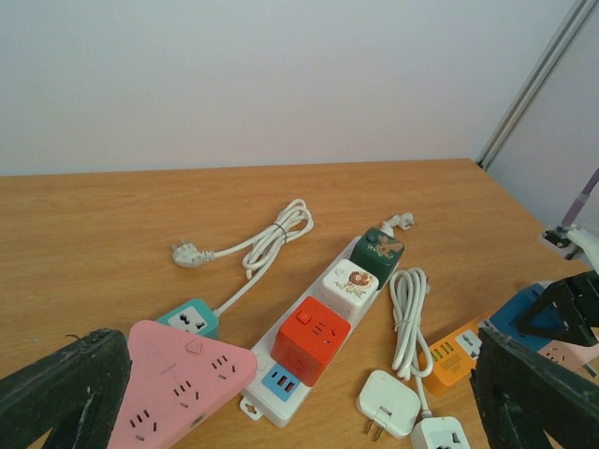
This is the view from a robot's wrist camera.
end effector advance needed to reach the white plug at (387,402) (inches) ... 8.4
Hand cam up/down from the gripper's centerline for the white plug at (387,402) ... down
the white plug at (387,402) left/right of gripper ... right
